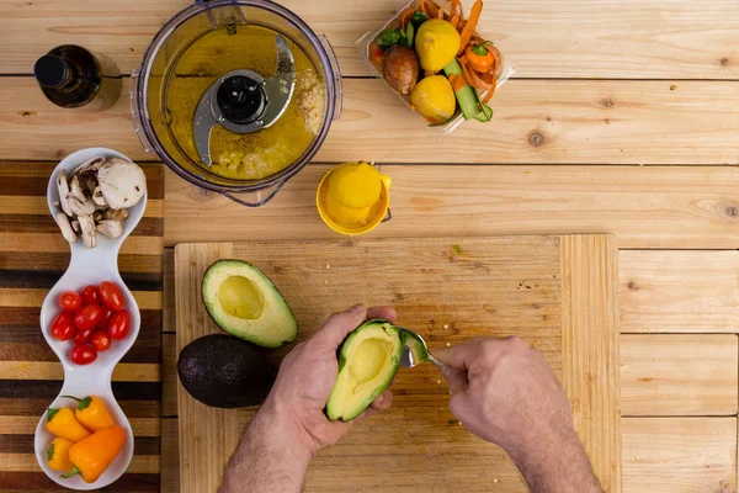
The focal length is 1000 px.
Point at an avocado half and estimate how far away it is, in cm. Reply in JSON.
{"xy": [365, 367], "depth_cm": 99.4}
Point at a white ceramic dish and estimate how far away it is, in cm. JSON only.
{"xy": [106, 360], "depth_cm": 102.8}
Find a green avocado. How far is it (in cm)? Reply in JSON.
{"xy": [226, 372], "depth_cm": 97.2}
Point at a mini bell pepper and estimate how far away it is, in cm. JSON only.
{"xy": [96, 452], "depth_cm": 99.4}
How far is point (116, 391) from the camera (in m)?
1.058
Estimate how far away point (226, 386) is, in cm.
97.6
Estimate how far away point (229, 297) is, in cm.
102.5
